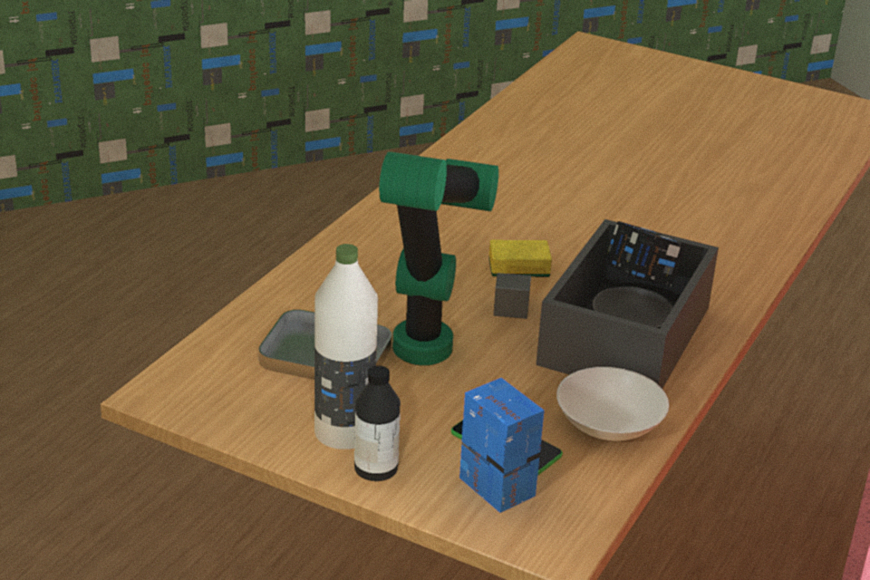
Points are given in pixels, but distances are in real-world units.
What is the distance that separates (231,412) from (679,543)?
1462mm

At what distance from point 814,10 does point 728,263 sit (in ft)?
10.075

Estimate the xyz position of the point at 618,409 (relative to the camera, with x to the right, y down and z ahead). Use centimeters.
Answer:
(28.0, 18.2, 226.0)

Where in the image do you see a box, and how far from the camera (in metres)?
(644, 254), 2.369 metres

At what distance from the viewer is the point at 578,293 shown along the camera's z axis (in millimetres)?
2440

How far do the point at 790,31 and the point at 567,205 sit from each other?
293.3 centimetres

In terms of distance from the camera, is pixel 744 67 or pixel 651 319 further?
pixel 744 67

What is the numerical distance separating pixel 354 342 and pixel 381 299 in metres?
0.451

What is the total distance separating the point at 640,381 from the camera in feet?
7.437

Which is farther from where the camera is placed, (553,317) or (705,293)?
(705,293)

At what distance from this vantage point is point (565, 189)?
2872 millimetres

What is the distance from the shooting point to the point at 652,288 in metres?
2.541

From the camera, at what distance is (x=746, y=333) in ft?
8.081

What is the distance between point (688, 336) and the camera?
7.914ft

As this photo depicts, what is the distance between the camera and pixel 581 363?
2.320 m

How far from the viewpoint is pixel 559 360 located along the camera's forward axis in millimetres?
2334

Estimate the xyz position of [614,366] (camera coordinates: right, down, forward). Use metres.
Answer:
(0.279, 0.119, 2.295)

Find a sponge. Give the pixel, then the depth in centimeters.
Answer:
(520,257), 256.9 centimeters
